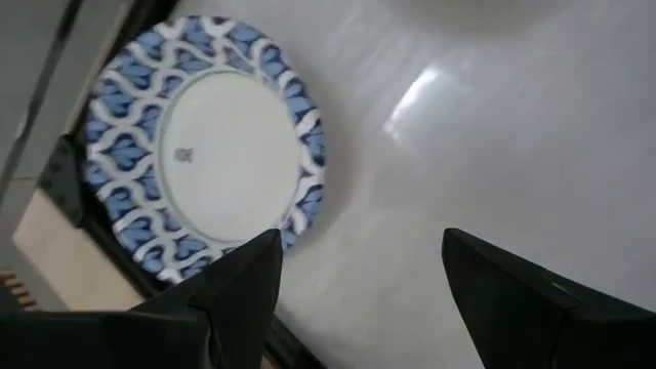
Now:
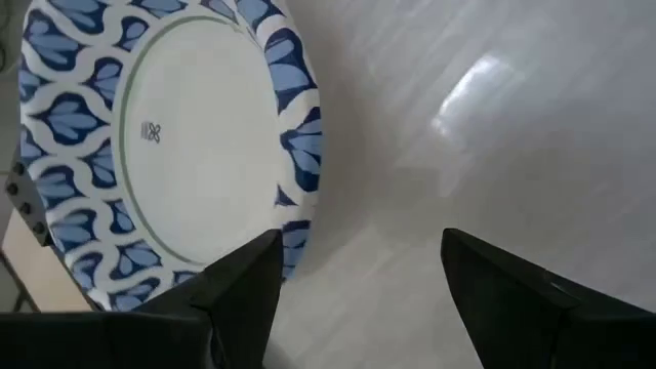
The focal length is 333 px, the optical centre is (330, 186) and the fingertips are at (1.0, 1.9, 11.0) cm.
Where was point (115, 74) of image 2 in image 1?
[155, 116]
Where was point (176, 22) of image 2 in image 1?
[203, 75]
